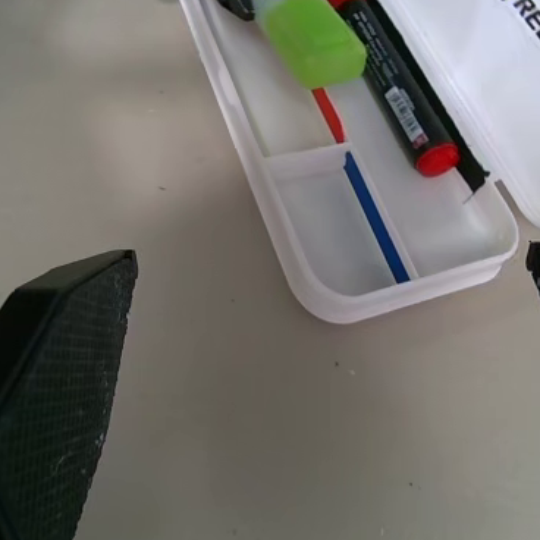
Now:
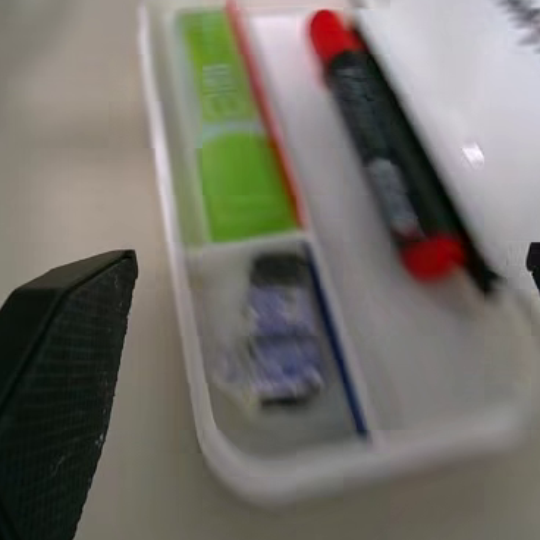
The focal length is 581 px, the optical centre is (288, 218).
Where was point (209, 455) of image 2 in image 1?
[302, 298]
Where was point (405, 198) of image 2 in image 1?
[413, 116]
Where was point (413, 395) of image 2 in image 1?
[430, 253]
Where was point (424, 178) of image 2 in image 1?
[428, 100]
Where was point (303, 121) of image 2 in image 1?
hidden
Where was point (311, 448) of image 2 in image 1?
[369, 290]
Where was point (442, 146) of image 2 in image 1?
[435, 75]
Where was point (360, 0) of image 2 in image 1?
out of view
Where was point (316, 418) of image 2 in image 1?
[369, 271]
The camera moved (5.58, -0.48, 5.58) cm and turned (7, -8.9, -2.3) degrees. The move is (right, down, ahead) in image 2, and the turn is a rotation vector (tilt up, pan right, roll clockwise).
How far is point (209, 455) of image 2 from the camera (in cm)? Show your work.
Same point in image 1: (302, 298)
Lens distortion: small
With the camera's turn undone = (302, 298) rotated by (-7, 8.9, 2.3) degrees = (390, 376)
Parallax in x = 390 − 209 = 181 px
Pixels from centre = 390 − 288 = 102 px
Depth = (focal length × move right − pixels from centre × move ahead) / parallax = (581 × 5.58 − 102 × 5.58) / 181 = (3241.98 − 569.16) / 181 = 2672.82 / 181 = 14.8 cm
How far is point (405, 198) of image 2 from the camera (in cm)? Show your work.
Same point in image 1: (413, 116)
Lens distortion: small
With the camera's turn undone = (413, 116) rotated by (-7, 8.9, 2.3) degrees = (512, 192)
Parallax in x = 512 − 405 = 107 px
Pixels from centre = 512 − 288 = 224 px
Depth = (focal length × move right − pixels from centre × move ahead) / parallax = (581 × 5.58 − 224 × 5.58) / 107 = (3241.98 − 1249.92) / 107 = 1992.06 / 107 = 18.6 cm
